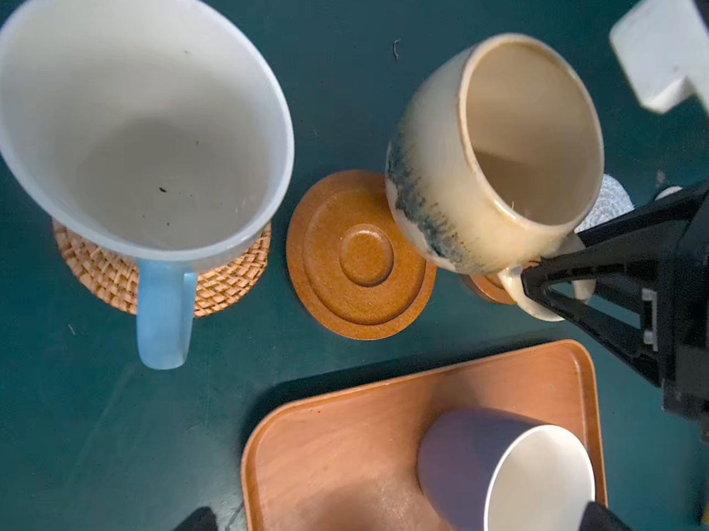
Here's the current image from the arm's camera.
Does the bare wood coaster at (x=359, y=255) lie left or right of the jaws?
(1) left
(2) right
1
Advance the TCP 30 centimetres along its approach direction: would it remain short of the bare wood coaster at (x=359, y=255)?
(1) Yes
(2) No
2
